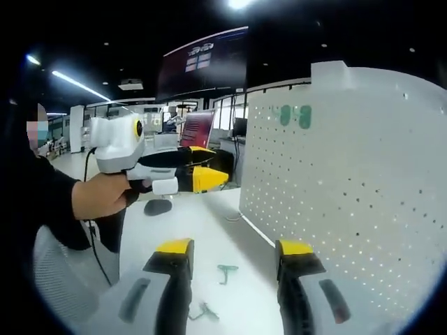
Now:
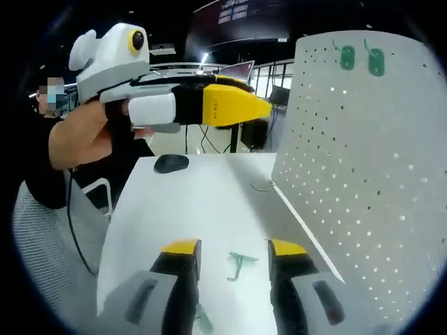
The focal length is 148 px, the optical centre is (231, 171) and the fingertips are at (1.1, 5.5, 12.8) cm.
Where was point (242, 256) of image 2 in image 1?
[227, 268]
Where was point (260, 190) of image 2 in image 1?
[232, 221]
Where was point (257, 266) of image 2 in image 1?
[240, 274]
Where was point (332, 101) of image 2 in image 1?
[275, 150]
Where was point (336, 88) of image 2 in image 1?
[278, 140]
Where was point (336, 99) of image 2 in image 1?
[278, 149]
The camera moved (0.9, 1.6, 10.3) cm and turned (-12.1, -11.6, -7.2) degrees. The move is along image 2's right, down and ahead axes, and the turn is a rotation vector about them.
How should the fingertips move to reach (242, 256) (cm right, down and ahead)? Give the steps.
Same point in image 1: (227, 268)
Lens distortion: too large to triangulate
Depth ≈ 19.3 cm
Right of the camera ≈ 1.6 cm
Down from the camera ≈ 12.7 cm
From the fingertips = (right, down, depth) - fingertips = (1.6, 12.7, 19.3) - (1.1, 5.5, 12.8) = (0.5, 7.2, 6.5) cm
Between the fingers? no
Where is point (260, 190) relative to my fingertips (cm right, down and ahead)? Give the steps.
Same point in image 1: (232, 221)
Lens distortion: small
Corrected for the turn = (232, 221) rotated by (12.1, 11.6, 7.2) degrees = (257, 190)
Shift in x = 257 - 260 = -3 px, too small to triangulate
Depth ≈ 34.9 cm
Right of the camera ≈ 6.9 cm
Down from the camera ≈ 4.7 cm
From the fingertips = (right, down, depth) - fingertips = (6.9, 4.7, 34.9) - (1.1, 5.5, 12.8) = (5.8, -0.8, 22.1) cm
Between the fingers? no
